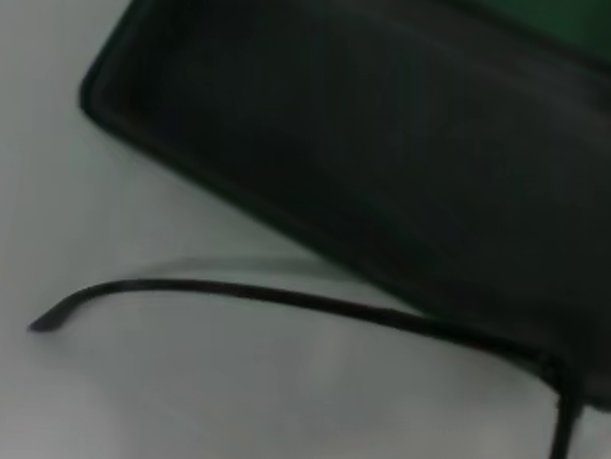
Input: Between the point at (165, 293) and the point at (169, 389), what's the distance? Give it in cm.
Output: 2.6 centimetres
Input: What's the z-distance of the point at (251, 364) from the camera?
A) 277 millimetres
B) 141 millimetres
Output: A
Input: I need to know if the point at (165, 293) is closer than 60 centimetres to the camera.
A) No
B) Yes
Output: B
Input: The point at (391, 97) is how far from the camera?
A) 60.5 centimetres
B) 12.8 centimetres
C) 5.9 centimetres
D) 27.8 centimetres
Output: D
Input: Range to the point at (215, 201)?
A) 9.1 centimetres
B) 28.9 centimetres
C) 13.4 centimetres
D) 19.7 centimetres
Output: B
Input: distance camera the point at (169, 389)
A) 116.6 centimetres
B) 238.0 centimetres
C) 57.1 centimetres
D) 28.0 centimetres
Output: D
